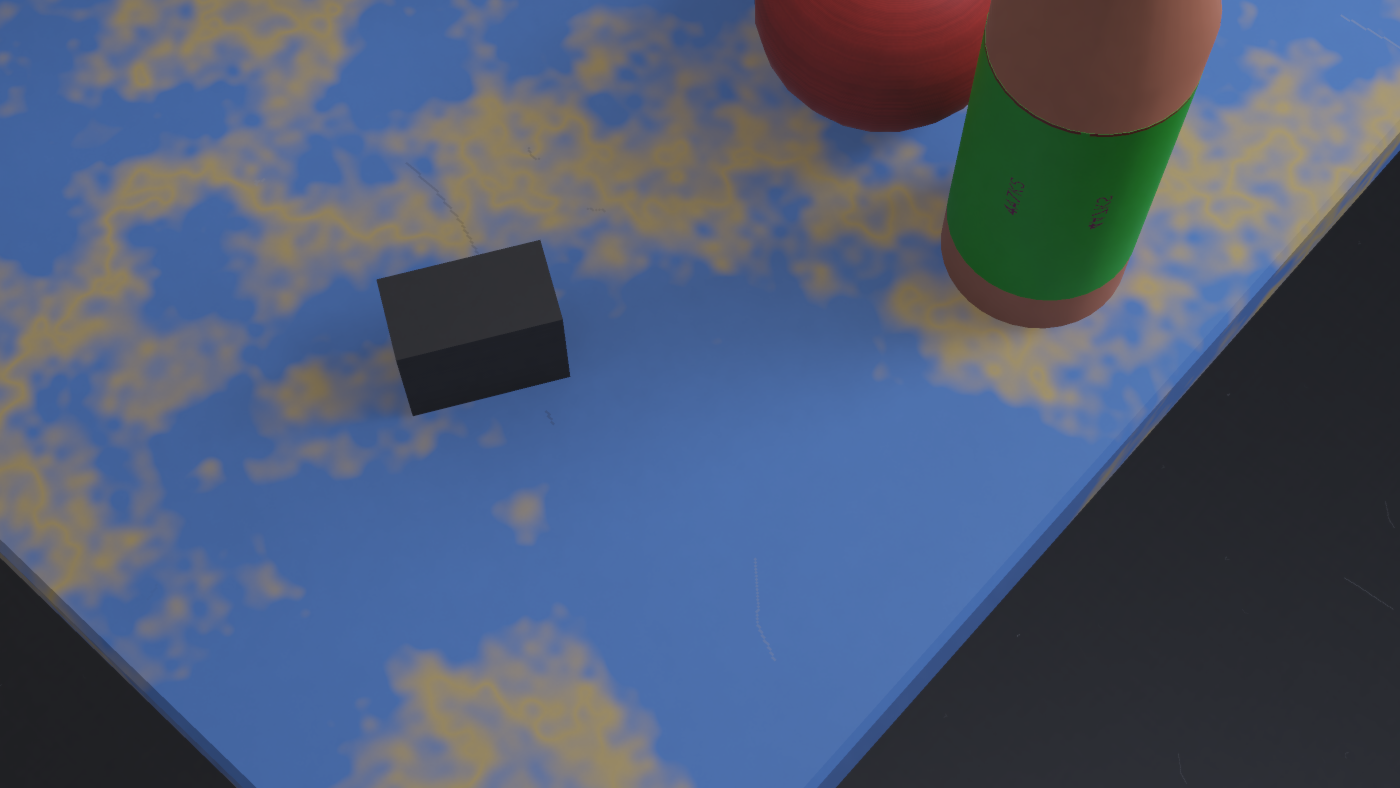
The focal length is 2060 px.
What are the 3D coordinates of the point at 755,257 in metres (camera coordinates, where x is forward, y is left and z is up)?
(0.520, -0.014, 0.034)

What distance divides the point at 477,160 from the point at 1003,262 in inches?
5.50

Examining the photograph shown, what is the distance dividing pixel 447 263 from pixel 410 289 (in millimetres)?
11

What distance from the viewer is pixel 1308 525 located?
1.493 m

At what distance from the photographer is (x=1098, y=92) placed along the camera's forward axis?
0.417 metres

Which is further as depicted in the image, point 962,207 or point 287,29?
point 287,29

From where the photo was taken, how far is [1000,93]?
43.8 cm

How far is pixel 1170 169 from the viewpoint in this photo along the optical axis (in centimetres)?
53.1

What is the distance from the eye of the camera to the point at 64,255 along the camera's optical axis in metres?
0.520

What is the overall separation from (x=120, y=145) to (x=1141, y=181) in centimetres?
26.1

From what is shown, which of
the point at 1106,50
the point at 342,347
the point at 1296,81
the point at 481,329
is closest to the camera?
the point at 1106,50

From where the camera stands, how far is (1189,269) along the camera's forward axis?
1.702 feet

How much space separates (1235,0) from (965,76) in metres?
0.101

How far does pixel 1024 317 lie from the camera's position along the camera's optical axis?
1.664 ft

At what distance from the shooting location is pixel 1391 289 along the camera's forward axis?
1.575 meters

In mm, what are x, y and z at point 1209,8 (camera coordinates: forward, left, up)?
(414, -102, 78)

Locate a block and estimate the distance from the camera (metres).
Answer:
(475,327), 0.477 metres

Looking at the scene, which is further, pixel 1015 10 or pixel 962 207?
pixel 962 207
